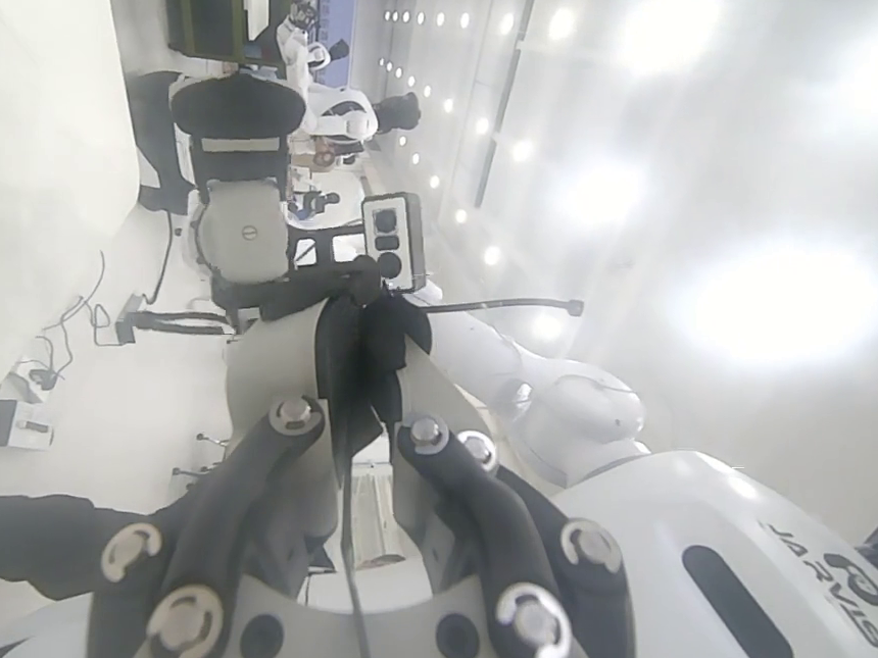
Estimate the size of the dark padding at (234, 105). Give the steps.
True size ≈ 5.5 cm
Edge pixels: (170, 104), (304, 107)
Apparent size = sqrt((304 - 170)^2 + (107 - 104)^2) = 134 px
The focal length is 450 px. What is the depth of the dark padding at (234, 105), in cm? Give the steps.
Depth = focal length * true size / apparent size = 450 * 5.5 / 134 = 18.5 cm
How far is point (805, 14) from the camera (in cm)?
323.9
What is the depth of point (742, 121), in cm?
357.0
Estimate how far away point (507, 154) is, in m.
5.63
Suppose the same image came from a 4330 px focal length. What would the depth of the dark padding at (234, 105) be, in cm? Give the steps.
Depth = focal length * true size / apparent size = 4330 * 5.5 / 134 = 177.7 cm
